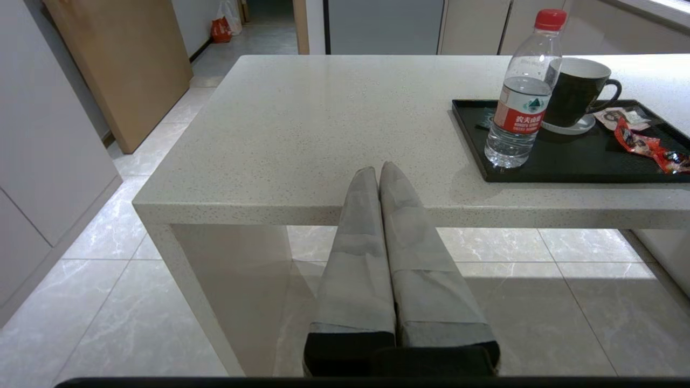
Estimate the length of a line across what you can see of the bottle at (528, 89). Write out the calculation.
Physical size ~ 6.4 cm
Edges: (503, 80), (550, 97)
Size in pixels = sqrt((550 - 503)**2 + (97 - 80)**2) = 50 px
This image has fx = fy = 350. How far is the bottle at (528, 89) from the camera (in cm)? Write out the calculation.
Depth = focal length * physical size / size in pixels = 350 * 6.4 / 50 = 44.8 cm
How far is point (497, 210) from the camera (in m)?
0.476
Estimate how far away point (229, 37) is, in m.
4.035
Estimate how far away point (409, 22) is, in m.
1.958
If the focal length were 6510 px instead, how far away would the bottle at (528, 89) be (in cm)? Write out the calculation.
Depth = focal length * physical size / size in pixels = 6510 * 6.4 / 50 = 833.3 cm
